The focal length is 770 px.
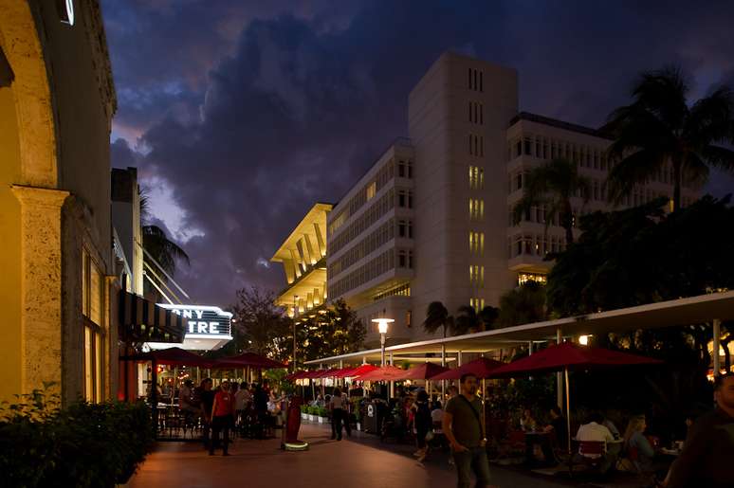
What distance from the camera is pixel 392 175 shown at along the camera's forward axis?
70250 millimetres

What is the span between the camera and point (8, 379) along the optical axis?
339 inches

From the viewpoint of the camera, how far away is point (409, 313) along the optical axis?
69375mm

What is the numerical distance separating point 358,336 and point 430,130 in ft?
63.6

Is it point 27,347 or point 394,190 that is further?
point 394,190

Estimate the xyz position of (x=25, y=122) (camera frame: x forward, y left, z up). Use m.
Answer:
(8.04, 3.57, 1.27)

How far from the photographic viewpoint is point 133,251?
29422 mm

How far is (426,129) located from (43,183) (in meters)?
61.9

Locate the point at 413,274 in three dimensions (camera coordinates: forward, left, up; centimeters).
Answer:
(6962, -424, -274)

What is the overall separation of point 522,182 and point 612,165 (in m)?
10.6

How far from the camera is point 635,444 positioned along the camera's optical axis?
12.4 metres

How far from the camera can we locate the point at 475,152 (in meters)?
65.8

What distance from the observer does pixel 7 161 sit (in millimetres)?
8703

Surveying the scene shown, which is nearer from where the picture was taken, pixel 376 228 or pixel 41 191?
pixel 41 191

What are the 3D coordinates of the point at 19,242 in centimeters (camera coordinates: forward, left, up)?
(866, 391, 2)

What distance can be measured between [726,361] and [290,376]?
25.5 m

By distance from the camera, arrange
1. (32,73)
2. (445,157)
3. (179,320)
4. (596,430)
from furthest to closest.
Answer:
(445,157), (179,320), (596,430), (32,73)

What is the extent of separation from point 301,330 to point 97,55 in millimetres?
52154

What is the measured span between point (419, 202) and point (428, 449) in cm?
5063

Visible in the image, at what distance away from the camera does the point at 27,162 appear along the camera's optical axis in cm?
831

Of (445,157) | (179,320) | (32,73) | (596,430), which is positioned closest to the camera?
(32,73)

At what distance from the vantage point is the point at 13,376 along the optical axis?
8.61 metres
